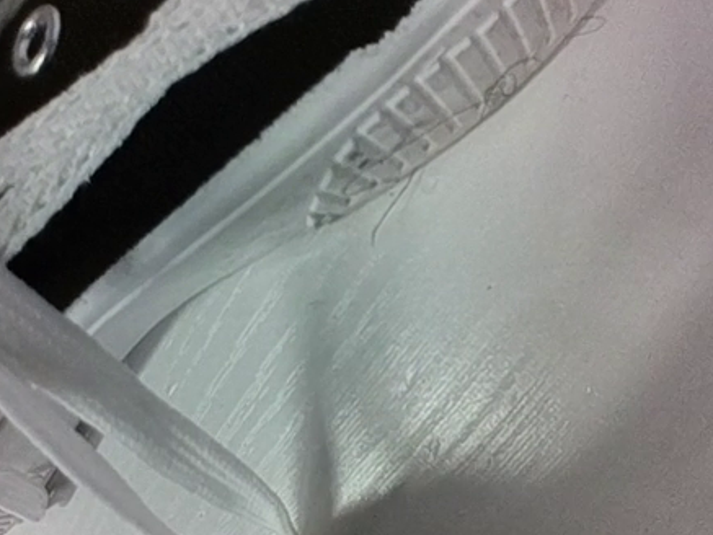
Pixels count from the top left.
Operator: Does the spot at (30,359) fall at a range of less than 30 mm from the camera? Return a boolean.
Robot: false
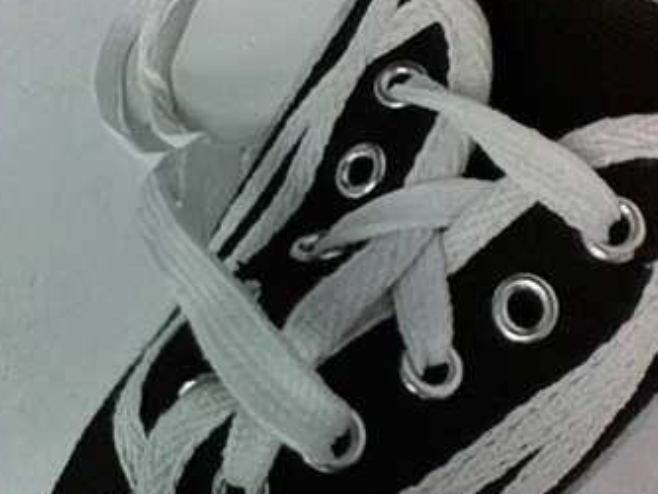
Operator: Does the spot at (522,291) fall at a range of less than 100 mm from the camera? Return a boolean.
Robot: true
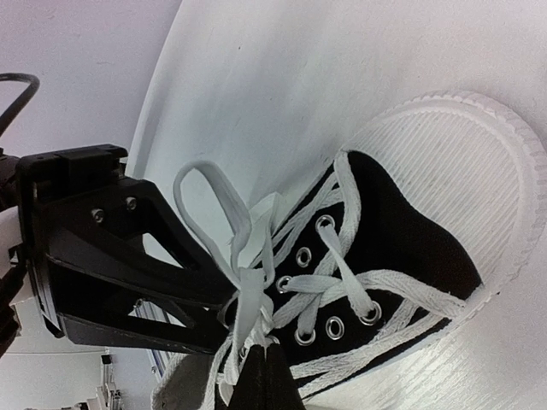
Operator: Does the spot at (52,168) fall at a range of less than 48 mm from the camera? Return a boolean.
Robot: false
